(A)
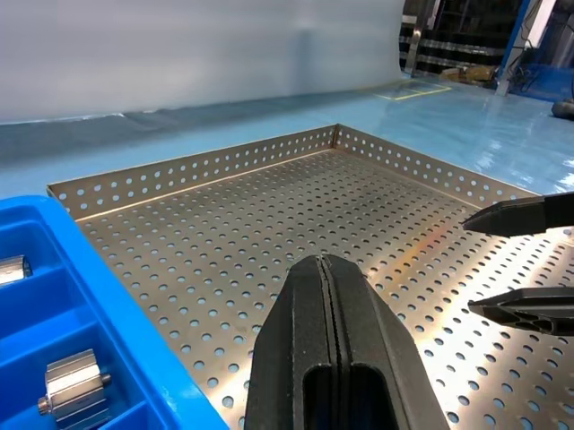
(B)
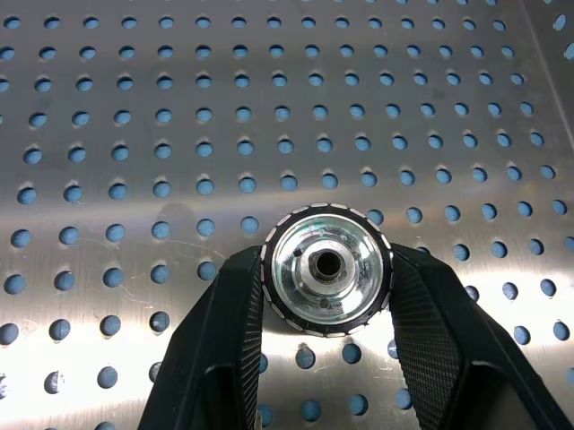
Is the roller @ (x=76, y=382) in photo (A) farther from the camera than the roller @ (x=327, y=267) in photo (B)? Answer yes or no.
yes

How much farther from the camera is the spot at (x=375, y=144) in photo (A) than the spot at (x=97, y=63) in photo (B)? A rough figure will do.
37 cm

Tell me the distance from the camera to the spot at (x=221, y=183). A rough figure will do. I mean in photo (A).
~43 cm

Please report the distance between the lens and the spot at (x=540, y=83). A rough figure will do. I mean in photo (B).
~18 cm

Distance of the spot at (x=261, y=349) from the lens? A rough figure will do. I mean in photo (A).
~7 cm

